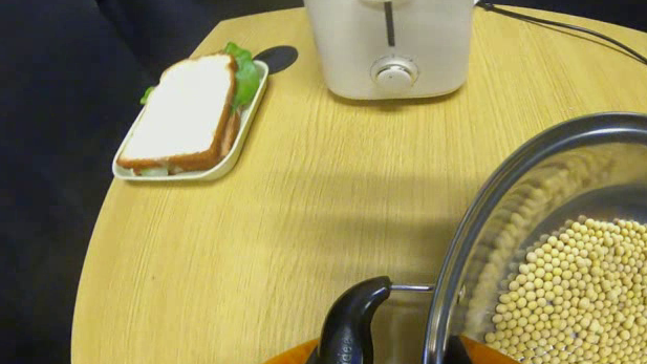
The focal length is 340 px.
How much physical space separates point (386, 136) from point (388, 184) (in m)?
0.048

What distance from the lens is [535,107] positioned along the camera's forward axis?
239 mm

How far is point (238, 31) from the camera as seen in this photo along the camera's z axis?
41.2cm

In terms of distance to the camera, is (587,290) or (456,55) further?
(456,55)

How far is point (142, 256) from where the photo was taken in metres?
0.251

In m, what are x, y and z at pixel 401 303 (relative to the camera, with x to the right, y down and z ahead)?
(0.044, 0.084, 0.186)

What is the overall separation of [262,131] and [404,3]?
165 mm

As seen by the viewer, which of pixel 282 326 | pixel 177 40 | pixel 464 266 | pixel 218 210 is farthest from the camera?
pixel 177 40

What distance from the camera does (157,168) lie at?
0.867ft

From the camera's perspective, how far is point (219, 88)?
277mm

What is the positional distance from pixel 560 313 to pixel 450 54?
0.708ft

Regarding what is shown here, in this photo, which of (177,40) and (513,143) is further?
(177,40)

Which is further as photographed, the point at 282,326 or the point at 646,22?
the point at 646,22

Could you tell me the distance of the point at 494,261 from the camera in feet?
0.516

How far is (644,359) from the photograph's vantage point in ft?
0.350

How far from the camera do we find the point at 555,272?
160 mm

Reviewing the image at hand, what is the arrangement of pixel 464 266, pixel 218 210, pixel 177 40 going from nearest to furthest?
pixel 464 266
pixel 218 210
pixel 177 40

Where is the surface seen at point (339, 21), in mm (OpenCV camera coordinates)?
(5, -126, 209)

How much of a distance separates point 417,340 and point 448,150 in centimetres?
15.4

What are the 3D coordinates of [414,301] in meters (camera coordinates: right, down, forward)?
(0.053, 0.082, 0.185)

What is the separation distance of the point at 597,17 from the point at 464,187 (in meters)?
0.432

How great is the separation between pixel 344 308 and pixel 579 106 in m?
0.279

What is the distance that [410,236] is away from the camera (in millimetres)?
207
